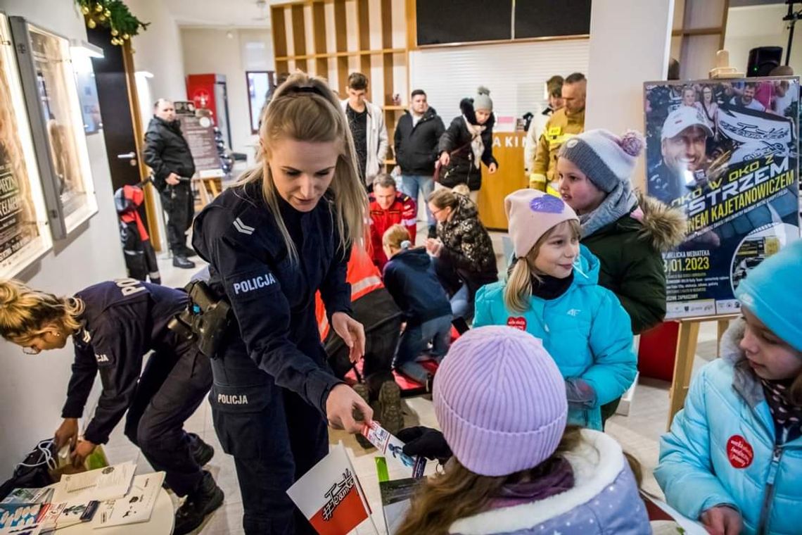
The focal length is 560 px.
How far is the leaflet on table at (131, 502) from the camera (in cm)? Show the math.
Edges: (95, 528), (163, 476)
Actual span ≈ 28.0 cm
Apparent span = sqrt((163 - 95)^2 + (528 - 476)^2) = 86 px
Depth = focal length * actual span / apparent span = 560 * 28.0 / 86 = 182.3 cm
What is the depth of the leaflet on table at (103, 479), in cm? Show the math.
Edges: (62, 488), (135, 470)
Actual span ≈ 26.1 cm
Apparent span = sqrt((135 - 62)^2 + (488 - 470)^2) = 75 px
Depth = focal length * actual span / apparent span = 560 * 26.1 / 75 = 194.9 cm
